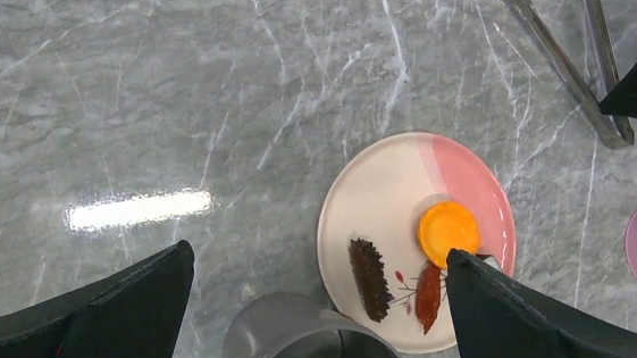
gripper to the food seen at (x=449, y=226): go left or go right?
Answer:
Right
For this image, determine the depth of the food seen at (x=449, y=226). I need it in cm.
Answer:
41.2cm
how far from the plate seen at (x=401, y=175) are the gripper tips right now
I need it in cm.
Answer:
29.2cm
